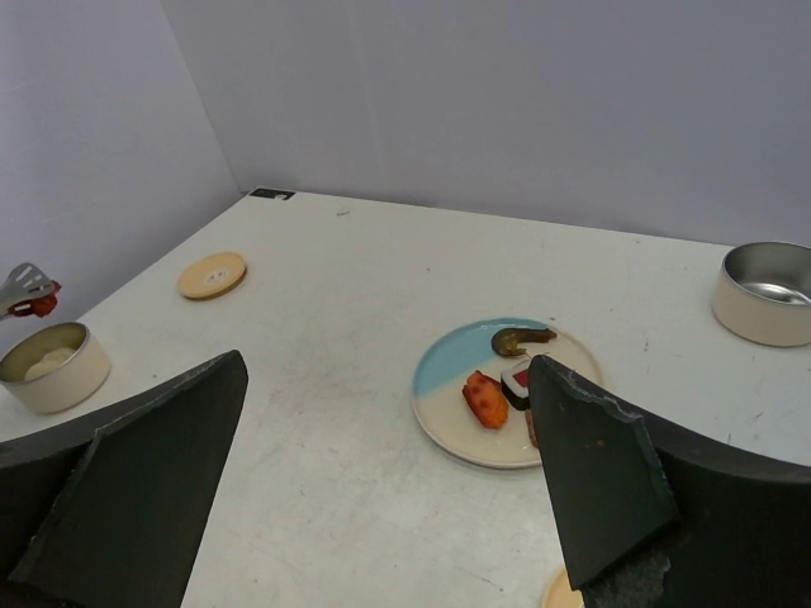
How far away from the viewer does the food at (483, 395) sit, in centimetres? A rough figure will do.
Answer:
51 centimetres.
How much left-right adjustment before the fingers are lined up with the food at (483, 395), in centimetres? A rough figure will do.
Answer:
9 centimetres to the right.
